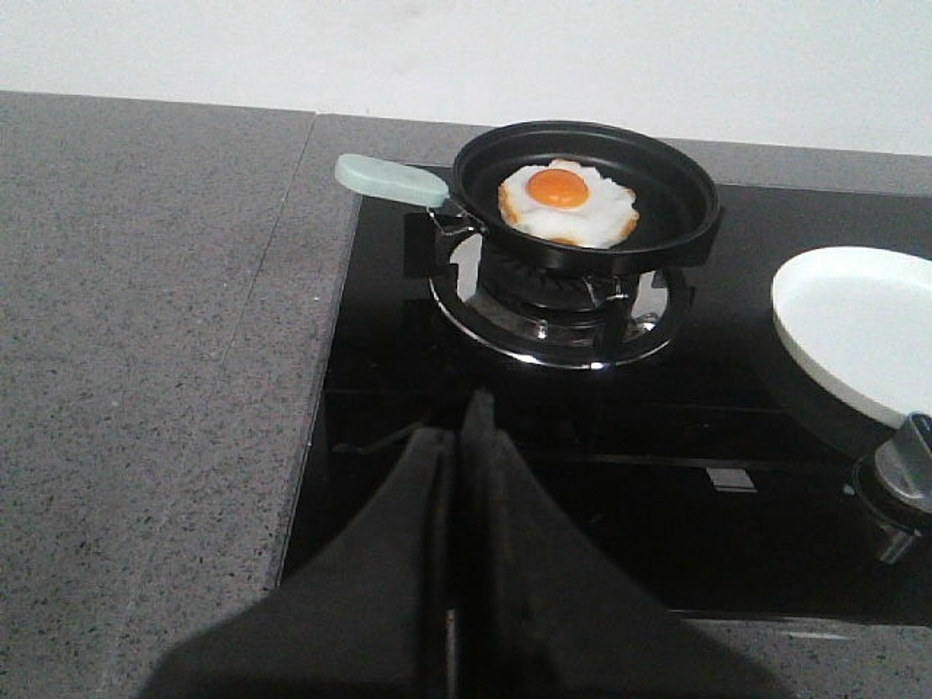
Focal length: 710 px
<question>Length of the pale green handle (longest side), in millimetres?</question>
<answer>63</answer>
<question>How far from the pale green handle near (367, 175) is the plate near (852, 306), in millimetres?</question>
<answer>355</answer>
